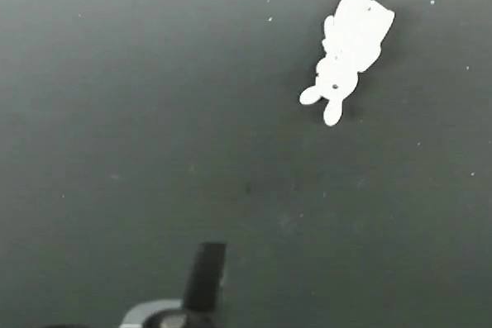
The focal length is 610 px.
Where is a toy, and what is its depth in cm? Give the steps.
Pixel: (356, 36)
Endpoints: (310, 104), (375, 1)
Apparent span = √((375 - 310)² + (104 - 1)²) = 122 px
Real span ≈ 9.3 cm
Depth = focal length · real span / apparent span = 610 · 9.3 / 122 = 46.5 cm
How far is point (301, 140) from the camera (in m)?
0.509
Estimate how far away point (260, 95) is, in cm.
49.1
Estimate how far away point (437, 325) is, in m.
0.607
